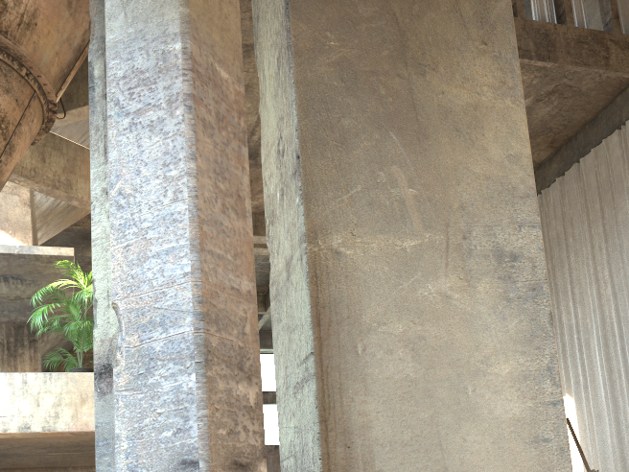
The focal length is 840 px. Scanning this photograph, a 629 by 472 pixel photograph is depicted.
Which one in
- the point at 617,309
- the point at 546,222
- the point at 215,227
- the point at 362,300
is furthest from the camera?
the point at 546,222

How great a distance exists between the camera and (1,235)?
496 inches

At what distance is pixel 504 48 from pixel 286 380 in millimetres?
1832

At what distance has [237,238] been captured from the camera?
104 inches

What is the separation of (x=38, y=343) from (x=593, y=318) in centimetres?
1412

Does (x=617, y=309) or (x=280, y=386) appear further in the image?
(x=617, y=309)

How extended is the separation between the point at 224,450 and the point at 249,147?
1441 centimetres

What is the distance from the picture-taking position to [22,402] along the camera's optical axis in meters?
9.76

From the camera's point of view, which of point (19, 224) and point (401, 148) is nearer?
point (401, 148)

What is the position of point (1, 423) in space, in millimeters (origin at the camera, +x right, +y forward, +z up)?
(-3574, 9607, -2130)

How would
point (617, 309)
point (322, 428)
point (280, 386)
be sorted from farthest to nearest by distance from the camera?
point (617, 309) > point (280, 386) > point (322, 428)

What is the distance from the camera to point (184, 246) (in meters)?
2.45

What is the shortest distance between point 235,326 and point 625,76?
12.8 m

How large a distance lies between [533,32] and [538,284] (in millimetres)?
10716

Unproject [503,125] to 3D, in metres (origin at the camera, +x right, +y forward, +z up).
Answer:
(0.85, 3.89, 0.49)

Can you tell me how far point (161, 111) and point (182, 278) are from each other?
1.76ft

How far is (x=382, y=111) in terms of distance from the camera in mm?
3732

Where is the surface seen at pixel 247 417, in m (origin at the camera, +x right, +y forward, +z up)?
(-0.20, 2.43, -0.53)

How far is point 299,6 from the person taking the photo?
3815 millimetres

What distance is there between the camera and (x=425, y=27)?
397 cm

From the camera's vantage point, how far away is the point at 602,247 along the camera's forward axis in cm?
1527

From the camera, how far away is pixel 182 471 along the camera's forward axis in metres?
2.22

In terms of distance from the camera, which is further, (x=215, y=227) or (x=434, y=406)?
(x=434, y=406)
